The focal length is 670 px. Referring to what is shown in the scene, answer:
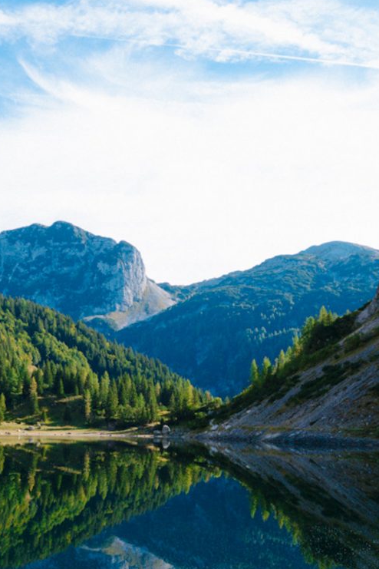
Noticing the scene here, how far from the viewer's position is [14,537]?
92.5ft

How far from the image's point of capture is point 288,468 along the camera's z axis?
65.4m

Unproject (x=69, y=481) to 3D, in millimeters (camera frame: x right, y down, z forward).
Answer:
(-9924, 16580, 53308)

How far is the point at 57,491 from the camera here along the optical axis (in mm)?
46244

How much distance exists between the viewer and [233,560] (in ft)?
83.9

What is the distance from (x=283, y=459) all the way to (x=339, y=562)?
2160 inches

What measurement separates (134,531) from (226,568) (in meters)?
8.28

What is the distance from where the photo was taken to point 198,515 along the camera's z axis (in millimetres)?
36725

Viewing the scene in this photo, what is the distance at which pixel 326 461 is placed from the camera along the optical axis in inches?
2780

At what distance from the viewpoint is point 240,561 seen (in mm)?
25196

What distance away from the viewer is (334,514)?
114 ft

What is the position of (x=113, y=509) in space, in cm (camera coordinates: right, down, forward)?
(-450, 1370, 3866)

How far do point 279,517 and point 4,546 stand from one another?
14.8 meters

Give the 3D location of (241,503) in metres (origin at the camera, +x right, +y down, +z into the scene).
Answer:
(3.25, 13.70, 40.44)

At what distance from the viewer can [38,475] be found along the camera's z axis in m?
58.2

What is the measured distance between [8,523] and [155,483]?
23.9 metres

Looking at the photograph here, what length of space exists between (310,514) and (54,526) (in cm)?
1343
